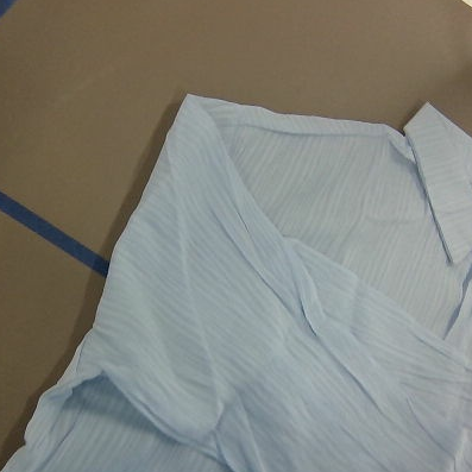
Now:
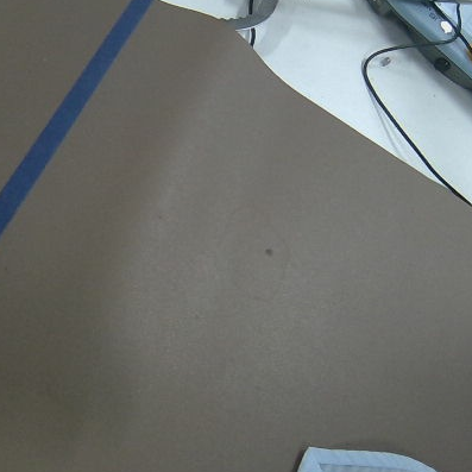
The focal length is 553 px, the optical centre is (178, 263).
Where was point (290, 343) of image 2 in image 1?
[258, 11]
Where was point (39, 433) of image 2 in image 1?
[108, 12]
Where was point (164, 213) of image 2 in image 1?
out of view
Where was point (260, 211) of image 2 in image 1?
out of view
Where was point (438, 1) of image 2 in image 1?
out of view
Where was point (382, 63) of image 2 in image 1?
out of view
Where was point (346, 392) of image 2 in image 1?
[288, 47]
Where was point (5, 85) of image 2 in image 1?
out of view
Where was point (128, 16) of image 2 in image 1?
out of view
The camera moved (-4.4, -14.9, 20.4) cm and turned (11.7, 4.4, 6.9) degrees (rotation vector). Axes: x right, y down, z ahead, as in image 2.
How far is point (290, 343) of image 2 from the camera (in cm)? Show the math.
Same point in image 1: (258, 11)
Lens distortion: small
Without the rotation = (258, 11) rotated by (-11.7, -4.4, -6.9) degrees = (189, 134)
Parallax in y = 134 − 343 = -209 px
Pixels from centre = 134 − 263 = -129 px
Depth = (focal length × move down − pixels from centre × move ahead) / parallax = (553 × (-14.9) − (-129) × 20.4) / (-209) = (-8239.7 − (-2631.6)) / (-209) = -5608.1 / (-209) = 26.8 cm
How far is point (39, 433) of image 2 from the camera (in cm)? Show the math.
Same point in image 1: (108, 12)
Lens distortion: small
Without the rotation = (108, 12) rotated by (-11.7, -4.4, -6.9) degrees = (49, 147)
Parallax in y = 147 − 433 = -286 px
Pixels from centre = 147 − 263 = -116 px
Depth = (focal length × move down − pixels from centre × move ahead) / parallax = (553 × (-14.9) − (-116) × 20.4) / (-286) = (-8239.7 − (-2366.4)) / (-286) = -5873.3 / (-286) = 20.5 cm
